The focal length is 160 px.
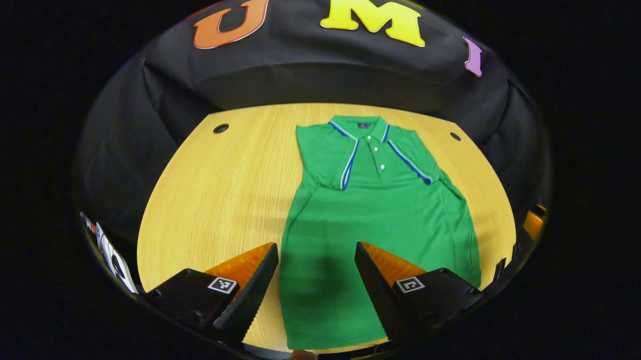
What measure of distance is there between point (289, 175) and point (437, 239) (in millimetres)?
293

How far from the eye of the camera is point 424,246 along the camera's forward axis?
194mm

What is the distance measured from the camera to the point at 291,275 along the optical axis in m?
0.177

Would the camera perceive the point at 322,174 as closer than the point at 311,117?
Yes

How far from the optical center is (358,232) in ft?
0.715

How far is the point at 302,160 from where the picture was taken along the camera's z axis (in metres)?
0.312

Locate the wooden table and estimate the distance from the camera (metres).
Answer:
(215, 190), 0.263 metres

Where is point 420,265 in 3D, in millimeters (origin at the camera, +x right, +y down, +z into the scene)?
(152, 139, 175)

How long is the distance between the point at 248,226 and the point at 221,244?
60mm

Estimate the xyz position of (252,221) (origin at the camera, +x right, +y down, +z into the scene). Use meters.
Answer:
(-0.106, 0.066, 0.230)

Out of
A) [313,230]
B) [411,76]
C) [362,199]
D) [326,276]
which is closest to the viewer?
[326,276]

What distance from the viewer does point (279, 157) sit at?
318mm

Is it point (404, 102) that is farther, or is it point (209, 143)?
point (404, 102)

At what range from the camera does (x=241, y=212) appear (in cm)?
23.8

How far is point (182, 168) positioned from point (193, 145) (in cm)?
10.5

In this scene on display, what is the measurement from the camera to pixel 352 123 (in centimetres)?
40.1

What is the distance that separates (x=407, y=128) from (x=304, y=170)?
361mm

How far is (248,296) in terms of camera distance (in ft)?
0.210

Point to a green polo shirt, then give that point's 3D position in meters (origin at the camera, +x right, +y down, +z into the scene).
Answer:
[370, 220], at (0.078, 0.063, 0.230)
